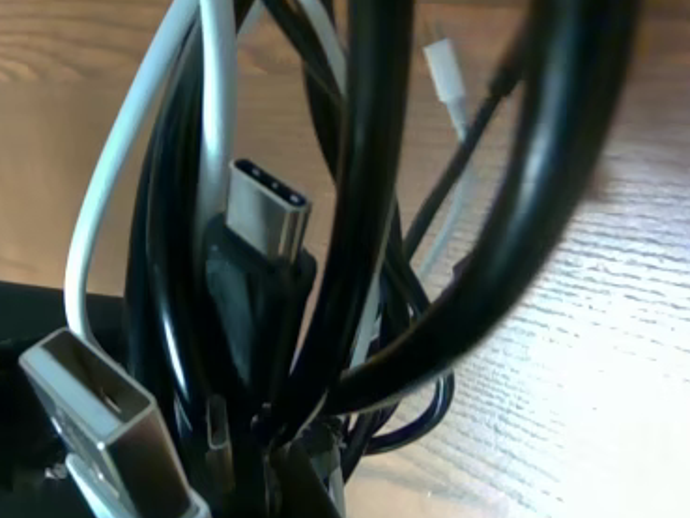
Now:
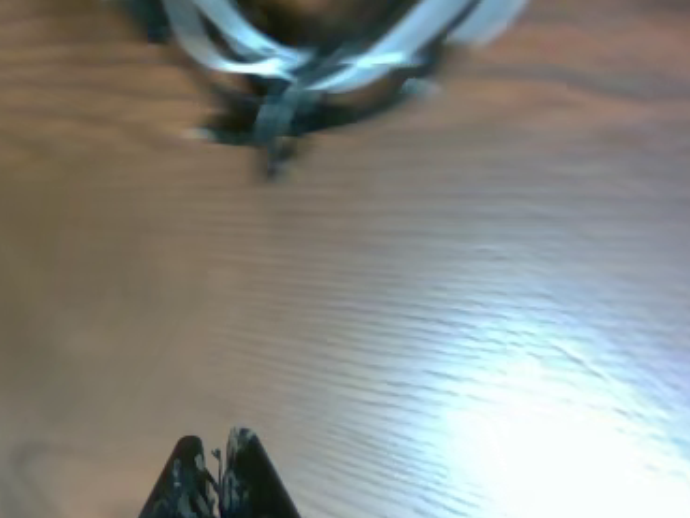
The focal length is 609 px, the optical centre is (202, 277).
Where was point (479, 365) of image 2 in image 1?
[573, 301]
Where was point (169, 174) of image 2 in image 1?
[285, 98]
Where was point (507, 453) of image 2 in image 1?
[590, 386]
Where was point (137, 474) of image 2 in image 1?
hidden
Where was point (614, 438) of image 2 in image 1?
out of view
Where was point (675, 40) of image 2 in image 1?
out of view
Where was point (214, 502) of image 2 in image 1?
on the gripper
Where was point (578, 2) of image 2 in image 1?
out of view
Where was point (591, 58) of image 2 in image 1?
out of view
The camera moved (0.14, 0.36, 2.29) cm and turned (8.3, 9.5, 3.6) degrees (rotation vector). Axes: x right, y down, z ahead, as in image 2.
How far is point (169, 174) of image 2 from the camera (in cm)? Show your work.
Same point in image 1: (285, 98)
Lens distortion: small
Without the rotation = (285, 98) rotated by (-8.3, -9.5, -3.6) degrees = (174, 190)
Parallax in y = 190 − 174 = 16 px
Pixels from centre = 190 − 277 = -87 px
Depth = (focal length × move down − pixels from centre × move ahead) / parallax = (609 × 0.36 − (-87) × 2.29) / 16 = (219.24 − (-199.23)) / 16 = 418.47 / 16 = 26.2 cm
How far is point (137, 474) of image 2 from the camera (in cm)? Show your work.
Same point in image 1: hidden, so can't triangulate
Depth ≈ 34.6 cm
